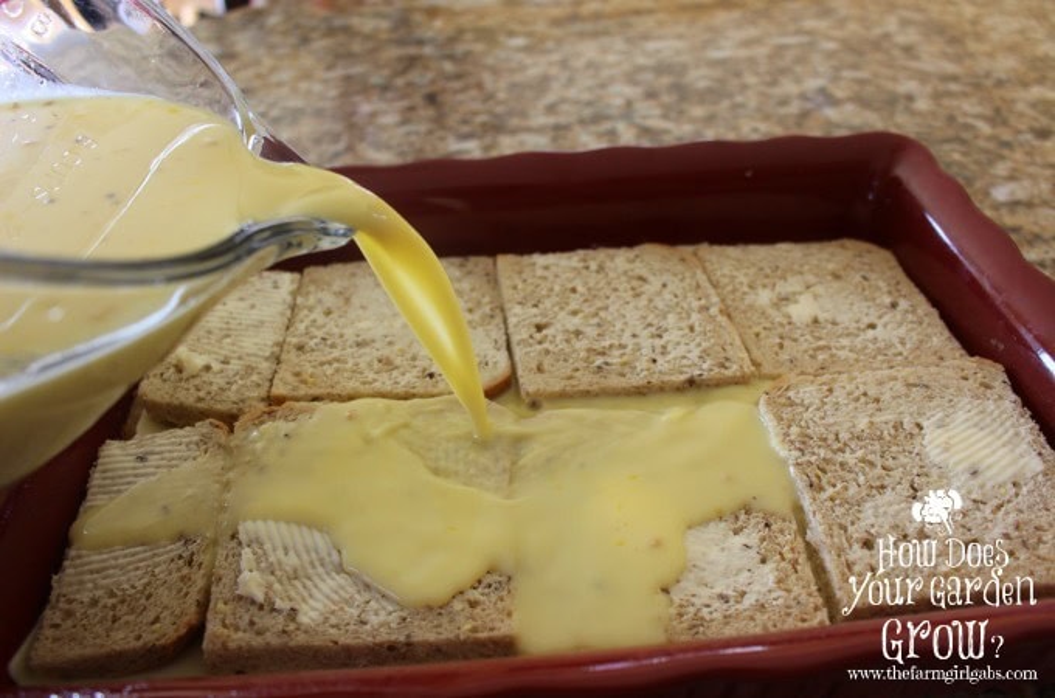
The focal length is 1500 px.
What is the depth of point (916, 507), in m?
0.519
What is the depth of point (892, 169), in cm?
63.7
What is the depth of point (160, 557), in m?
0.516
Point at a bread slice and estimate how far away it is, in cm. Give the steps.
Pixel: (337, 602)
Edge pixels: (213, 590), (511, 602)
Size in the image = √((511 − 213)² + (602 − 590)²) = 298 px
Real size ≈ 9.8 cm
Depth = focal length × real size ÷ size in the image = 1500 × 9.8 ÷ 298 = 49.3 cm
